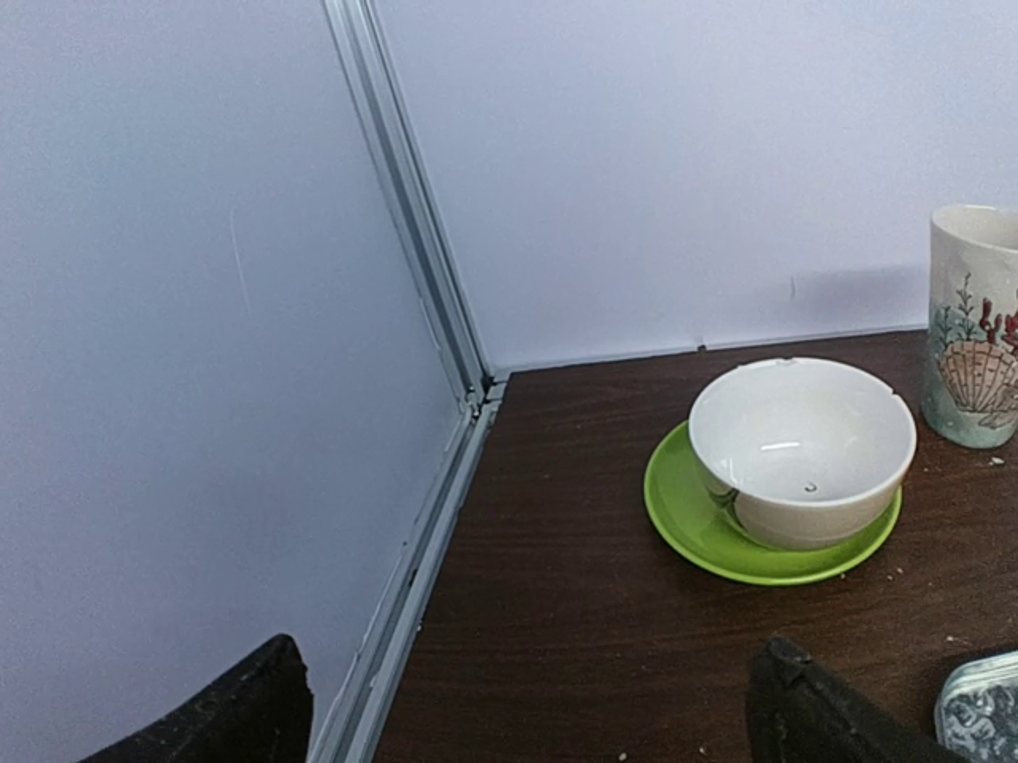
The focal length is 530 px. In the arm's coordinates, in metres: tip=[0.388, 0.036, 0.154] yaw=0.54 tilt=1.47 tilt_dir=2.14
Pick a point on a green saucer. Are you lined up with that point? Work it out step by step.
Green saucer: pixel (687, 520)
Where the gripper would land, going straight down: below the picture
Offset right in the picture ≈ 0.061 m
Offset up in the picture ≈ 0.154 m
Picture right, in the arm's axes = (cos(yaw), sin(yaw)) = (cos(0.54), sin(0.54)) = (0.858, 0.514)
Picture up, in the arm's axes = (-sin(yaw), cos(yaw)) = (-0.514, 0.858)
Move = offset right × picture right + offset up × picture up = 0.061 × (0.858, 0.514) + 0.154 × (-0.514, 0.858) = (-0.027, 0.163) m
Goal = tip + move = (0.388, 0.036) + (-0.027, 0.163) = (0.361, 0.199) m
Length of the move = √((-0.027)² + 0.163²) = 0.165 m
Lined up (within 0.02 m)? 0.165 ≥ 0.02, so no
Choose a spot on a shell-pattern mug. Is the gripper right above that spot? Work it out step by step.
Shell-pattern mug: pixel (971, 377)
Where the gripper would land, going straight down: below the picture
Offset right in the picture ≈ 0.254 m
Offset up in the picture ≈ 0.165 m
Picture right, in the arm's axes = (cos(yaw), sin(yaw)) = (cos(0.54), sin(0.54)) = (0.858, 0.514)
Picture up, in the arm's axes = (-sin(yaw), cos(yaw)) = (-0.514, 0.858)
Move = offset right × picture right + offset up × picture up = 0.254 × (0.858, 0.514) + 0.165 × (-0.514, 0.858) = (0.133, 0.272) m
Goal = tip + move = (0.388, 0.036) + (0.133, 0.272) = (0.521, 0.308) m
Length of the move = √(0.133² + 0.272²) = 0.303 m
Lined up (within 0.02 m)? 0.303 ≥ 0.02, so no
